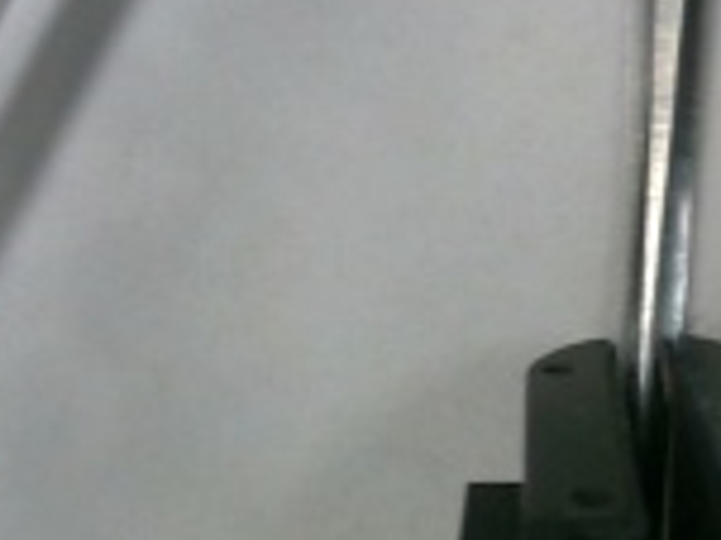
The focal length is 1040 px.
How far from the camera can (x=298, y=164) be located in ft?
0.390

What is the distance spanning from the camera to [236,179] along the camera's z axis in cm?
12.1

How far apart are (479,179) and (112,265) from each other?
0.042m

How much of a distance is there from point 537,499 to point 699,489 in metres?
0.016

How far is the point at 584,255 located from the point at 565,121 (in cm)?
1.5

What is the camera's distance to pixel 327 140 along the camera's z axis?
118 mm

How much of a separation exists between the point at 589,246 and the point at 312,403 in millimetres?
35

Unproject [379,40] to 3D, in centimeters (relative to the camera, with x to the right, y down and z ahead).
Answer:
(0.3, -2.5, 11.8)

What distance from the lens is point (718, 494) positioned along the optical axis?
0.075m

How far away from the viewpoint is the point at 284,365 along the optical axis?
0.383ft

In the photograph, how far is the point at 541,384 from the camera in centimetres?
8.8

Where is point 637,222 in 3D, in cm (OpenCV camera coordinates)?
(3.0, -0.5, 10.8)

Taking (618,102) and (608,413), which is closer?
(608,413)

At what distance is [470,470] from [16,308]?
2.14 inches

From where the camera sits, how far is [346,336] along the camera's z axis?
115mm

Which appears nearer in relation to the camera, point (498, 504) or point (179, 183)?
point (498, 504)

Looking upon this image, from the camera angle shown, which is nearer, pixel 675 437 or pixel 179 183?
pixel 675 437

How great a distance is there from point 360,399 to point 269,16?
1.72 inches

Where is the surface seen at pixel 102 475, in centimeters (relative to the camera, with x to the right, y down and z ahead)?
(-2.8, 2.3, 12.1)

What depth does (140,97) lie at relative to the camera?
12.4 cm

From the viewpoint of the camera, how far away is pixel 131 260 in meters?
0.123
